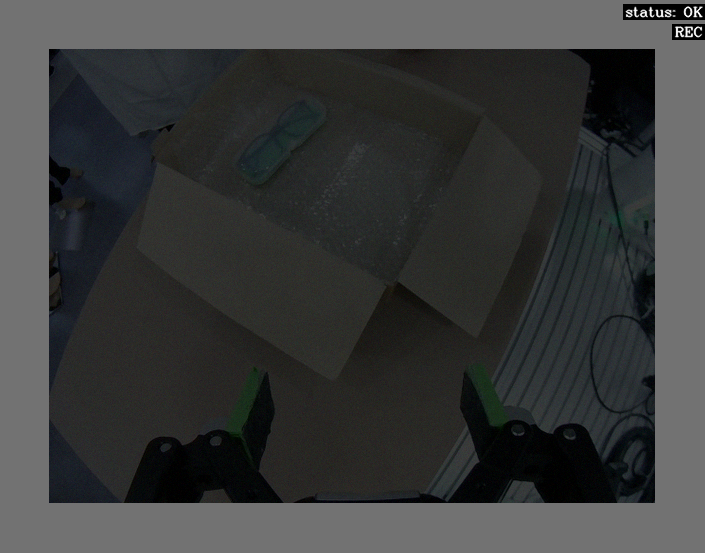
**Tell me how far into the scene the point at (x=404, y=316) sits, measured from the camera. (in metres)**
Looks like 0.430 m.

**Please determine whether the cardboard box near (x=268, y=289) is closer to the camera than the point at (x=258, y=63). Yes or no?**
yes

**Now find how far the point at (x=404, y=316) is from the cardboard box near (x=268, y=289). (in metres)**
Roughly 0.173 m.

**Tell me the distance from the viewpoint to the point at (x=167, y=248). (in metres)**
Around 0.409 m.

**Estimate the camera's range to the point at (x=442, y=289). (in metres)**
The depth is 0.344 m.

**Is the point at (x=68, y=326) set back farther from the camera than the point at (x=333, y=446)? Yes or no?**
yes

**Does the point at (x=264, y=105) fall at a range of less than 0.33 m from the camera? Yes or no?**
no

